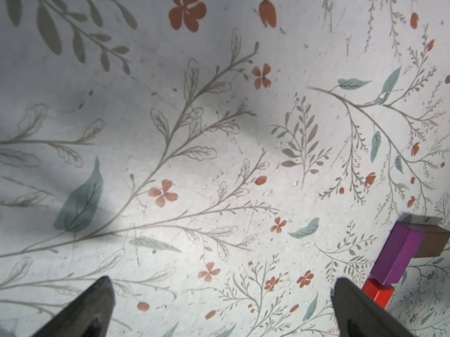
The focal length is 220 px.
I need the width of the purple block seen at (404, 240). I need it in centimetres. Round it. 3
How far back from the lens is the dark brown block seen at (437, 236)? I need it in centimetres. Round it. 23
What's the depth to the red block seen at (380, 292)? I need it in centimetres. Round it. 22
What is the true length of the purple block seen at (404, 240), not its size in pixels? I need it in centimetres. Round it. 6
